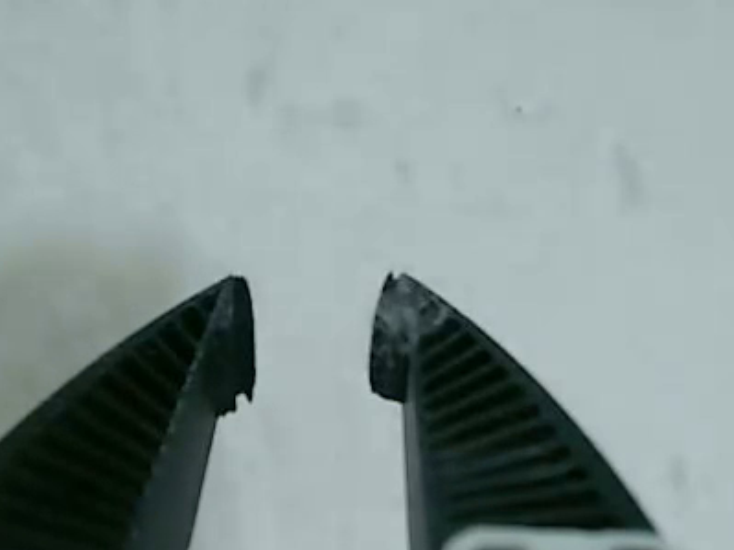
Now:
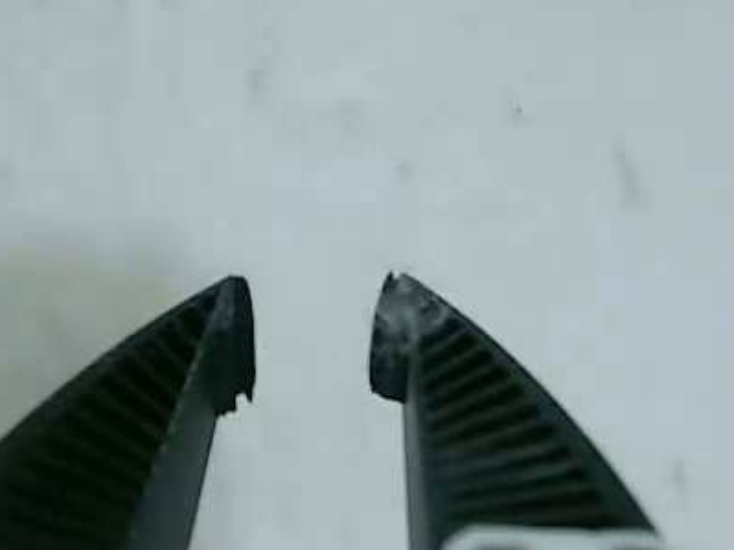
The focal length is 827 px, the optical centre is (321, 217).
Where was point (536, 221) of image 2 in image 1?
[535, 221]
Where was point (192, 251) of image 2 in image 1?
[192, 250]
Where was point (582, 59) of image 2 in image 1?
[580, 59]
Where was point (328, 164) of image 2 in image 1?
[328, 164]
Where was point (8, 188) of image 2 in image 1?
[8, 187]
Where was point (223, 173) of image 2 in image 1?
[223, 173]
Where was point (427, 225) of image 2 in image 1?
[427, 224]
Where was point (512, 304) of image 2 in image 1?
[511, 303]
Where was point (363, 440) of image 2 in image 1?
[363, 439]
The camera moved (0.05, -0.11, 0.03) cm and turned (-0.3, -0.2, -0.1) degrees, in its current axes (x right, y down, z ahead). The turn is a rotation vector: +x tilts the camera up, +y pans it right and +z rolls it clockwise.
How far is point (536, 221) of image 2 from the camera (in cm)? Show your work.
Same point in image 1: (535, 221)
Lens distortion: small
With the camera's turn undone = (535, 221) rotated by (0.3, 0.2, 0.1) degrees = (538, 217)
Disparity in y = 217 - 221 = -4 px, too small to triangulate
Depth by eye: about 20.4 cm
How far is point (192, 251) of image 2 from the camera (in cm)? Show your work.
Same point in image 1: (192, 250)
Lens distortion: small
With the camera's turn undone = (192, 250) rotated by (0.3, 0.2, 0.1) degrees = (195, 245)
Disparity in y = 245 - 251 = -6 px, too small to triangulate
Depth by eye: about 17.2 cm
